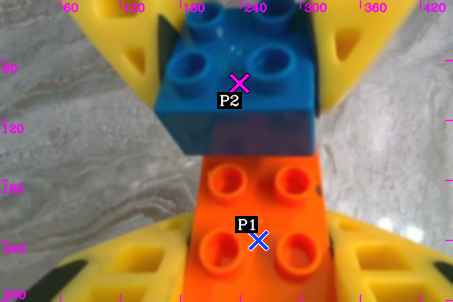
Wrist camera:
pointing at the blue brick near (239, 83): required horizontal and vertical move Approximately 0.4 cm to the left and 5.2 cm up.
